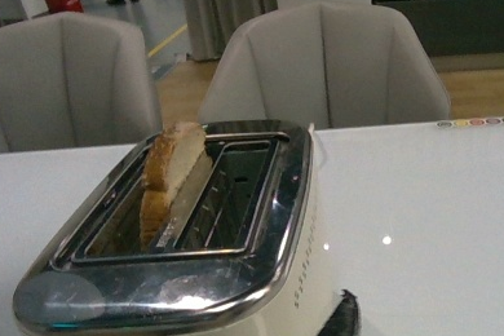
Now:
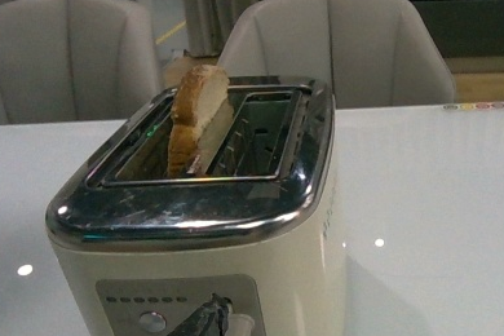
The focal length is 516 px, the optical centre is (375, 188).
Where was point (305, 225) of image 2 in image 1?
[275, 300]
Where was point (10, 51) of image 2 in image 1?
[7, 74]
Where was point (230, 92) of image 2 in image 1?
[208, 142]
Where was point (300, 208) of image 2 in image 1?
[270, 283]
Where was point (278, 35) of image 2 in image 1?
[271, 52]
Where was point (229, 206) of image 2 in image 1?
[198, 285]
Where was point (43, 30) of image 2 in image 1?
[38, 53]
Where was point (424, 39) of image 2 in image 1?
[418, 53]
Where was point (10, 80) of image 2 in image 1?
[8, 103]
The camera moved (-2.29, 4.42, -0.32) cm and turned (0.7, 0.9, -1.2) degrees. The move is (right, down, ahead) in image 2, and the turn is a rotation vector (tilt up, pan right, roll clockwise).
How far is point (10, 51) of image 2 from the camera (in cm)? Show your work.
Same point in image 1: (7, 74)
Lens distortion: too large to triangulate
Depth by eye ≈ 105.7 cm
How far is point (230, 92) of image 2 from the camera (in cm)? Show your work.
Same point in image 1: (208, 142)
Lens distortion: small
Without the rotation = (208, 142) rotated by (-0.7, -0.9, 1.2) degrees = (200, 145)
Disparity in y = 145 - 92 = 53 px
Pixels from centre = 145 - 188 = -43 px
Depth = (focal length · move down - pixels from centre · move ahead) / disparity = (516 · 4.42 - (-43) · (-0.32)) / 53 = (2280.72 - 13.76) / 53 = 2266.96 / 53 = 42.8 cm
